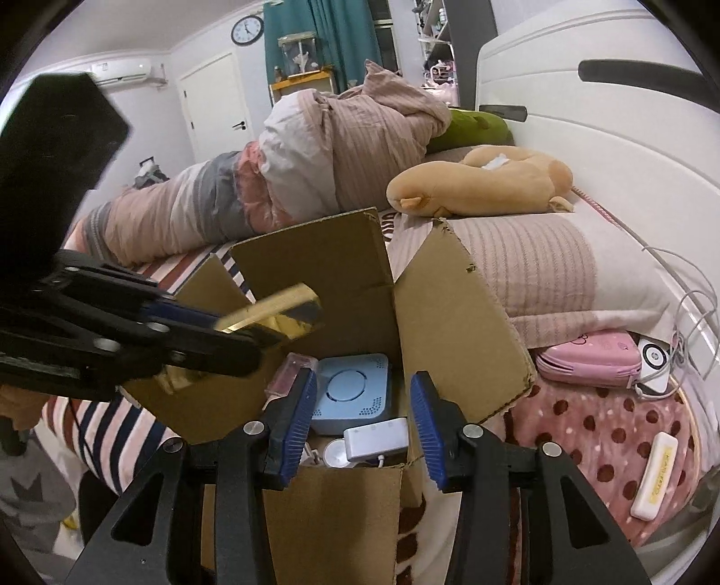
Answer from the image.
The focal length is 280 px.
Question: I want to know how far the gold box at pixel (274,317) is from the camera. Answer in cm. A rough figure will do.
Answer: 12

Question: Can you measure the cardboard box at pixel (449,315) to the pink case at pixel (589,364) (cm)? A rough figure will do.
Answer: 20

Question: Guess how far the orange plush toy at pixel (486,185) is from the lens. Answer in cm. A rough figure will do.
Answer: 36

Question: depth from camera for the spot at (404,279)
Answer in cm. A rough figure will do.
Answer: 21

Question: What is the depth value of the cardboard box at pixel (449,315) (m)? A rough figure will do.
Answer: 0.14

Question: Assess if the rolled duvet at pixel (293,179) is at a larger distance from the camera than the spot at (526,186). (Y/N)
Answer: Y

